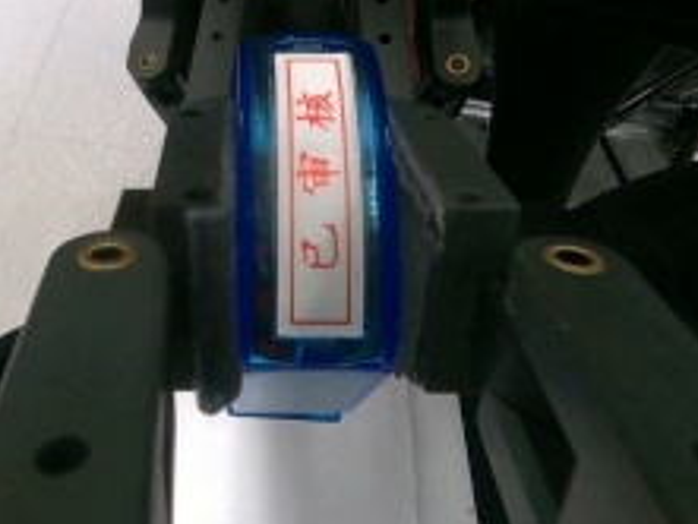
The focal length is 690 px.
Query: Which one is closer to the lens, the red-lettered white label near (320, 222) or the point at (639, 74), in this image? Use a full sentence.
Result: Comparing the red-lettered white label near (320, 222) with the point at (639, 74), the nearer to the camera is the red-lettered white label near (320, 222).
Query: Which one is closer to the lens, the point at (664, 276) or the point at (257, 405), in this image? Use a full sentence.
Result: Comparing the point at (664, 276) with the point at (257, 405), the nearer to the camera is the point at (257, 405).
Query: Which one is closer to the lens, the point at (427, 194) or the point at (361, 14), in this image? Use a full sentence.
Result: Comparing the point at (427, 194) with the point at (361, 14), the nearer to the camera is the point at (427, 194).
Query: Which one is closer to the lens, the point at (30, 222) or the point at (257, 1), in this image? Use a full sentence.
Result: Comparing the point at (30, 222) with the point at (257, 1), the nearer to the camera is the point at (257, 1).
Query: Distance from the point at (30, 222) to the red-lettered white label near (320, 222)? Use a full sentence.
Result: The 3D distance between the red-lettered white label near (320, 222) and the point at (30, 222) comes to 22.1 cm.
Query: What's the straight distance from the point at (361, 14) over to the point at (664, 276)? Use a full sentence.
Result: The distance from the point at (361, 14) to the point at (664, 276) is 25.5 cm.
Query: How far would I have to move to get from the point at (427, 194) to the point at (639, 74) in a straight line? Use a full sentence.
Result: The distance of the point at (427, 194) from the point at (639, 74) is about 36.4 cm.
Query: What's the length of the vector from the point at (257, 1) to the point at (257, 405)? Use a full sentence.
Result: Between the point at (257, 1) and the point at (257, 405), the distance is 10.7 cm.
